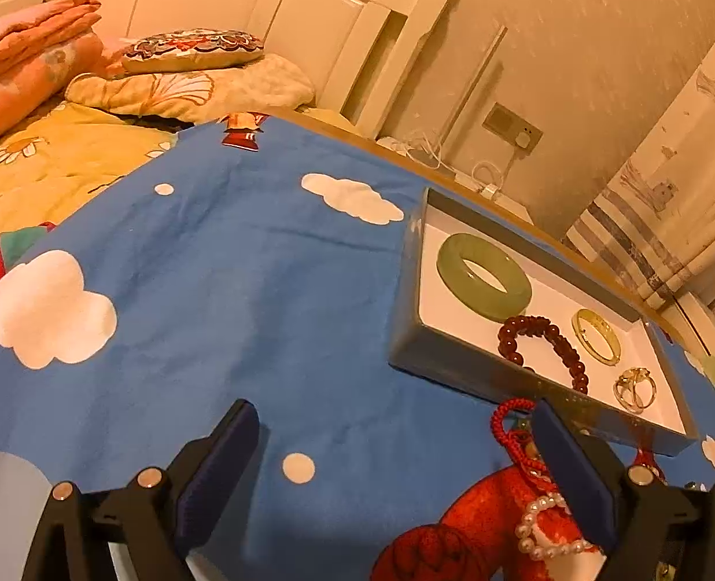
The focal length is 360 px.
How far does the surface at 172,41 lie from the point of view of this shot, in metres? About 0.590 metres.
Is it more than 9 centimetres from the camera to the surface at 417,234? Yep.
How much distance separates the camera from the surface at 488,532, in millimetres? About 122 millimetres.
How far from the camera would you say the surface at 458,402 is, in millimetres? About 173 millimetres.
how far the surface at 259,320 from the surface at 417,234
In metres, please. About 0.117 metres.
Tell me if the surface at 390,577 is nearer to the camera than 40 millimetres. Nope.
